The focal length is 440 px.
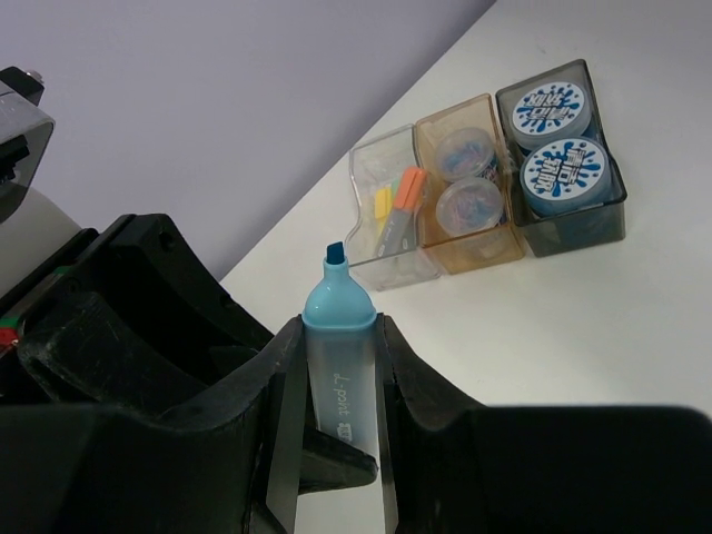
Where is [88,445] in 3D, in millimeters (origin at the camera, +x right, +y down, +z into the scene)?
(-20, 13, 32)

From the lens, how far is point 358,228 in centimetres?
46.8

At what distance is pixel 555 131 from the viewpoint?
0.357m

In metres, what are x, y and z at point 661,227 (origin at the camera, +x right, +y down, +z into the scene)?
(0.245, -0.034, 0.351)

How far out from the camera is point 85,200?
50.6 cm

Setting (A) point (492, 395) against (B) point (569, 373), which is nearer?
(B) point (569, 373)

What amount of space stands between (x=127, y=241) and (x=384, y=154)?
394mm

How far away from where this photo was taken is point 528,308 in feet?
1.241

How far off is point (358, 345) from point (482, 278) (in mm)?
299

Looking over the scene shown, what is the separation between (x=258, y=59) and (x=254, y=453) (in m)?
0.530

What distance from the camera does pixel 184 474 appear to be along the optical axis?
0.048 metres

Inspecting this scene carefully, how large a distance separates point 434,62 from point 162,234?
1.879 ft

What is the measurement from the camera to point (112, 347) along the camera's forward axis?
0.125 m

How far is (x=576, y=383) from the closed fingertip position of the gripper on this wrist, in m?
0.260

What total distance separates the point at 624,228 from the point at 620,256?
23 mm

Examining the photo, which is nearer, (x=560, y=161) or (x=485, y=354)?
(x=560, y=161)

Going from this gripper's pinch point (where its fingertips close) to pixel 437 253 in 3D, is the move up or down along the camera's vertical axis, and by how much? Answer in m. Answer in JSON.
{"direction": "up", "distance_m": 0.034}

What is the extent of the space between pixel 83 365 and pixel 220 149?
0.479 meters

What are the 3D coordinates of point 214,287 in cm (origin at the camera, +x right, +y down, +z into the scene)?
(-5.5, 0.7, 16.9)

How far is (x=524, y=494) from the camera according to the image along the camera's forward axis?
0.098 feet

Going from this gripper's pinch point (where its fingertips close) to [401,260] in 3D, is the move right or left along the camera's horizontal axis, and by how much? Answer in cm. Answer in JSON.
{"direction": "right", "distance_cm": 4.5}

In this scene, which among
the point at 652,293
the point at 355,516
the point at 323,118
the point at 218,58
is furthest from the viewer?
the point at 323,118

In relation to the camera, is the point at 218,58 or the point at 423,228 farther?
the point at 218,58

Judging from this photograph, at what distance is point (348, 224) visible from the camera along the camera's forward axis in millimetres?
542

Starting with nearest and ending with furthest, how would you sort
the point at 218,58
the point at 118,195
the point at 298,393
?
the point at 298,393 < the point at 218,58 < the point at 118,195

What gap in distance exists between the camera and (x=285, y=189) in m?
0.627

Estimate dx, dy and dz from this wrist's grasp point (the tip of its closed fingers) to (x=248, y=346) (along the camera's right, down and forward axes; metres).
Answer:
(-0.036, 0.010, 0.018)
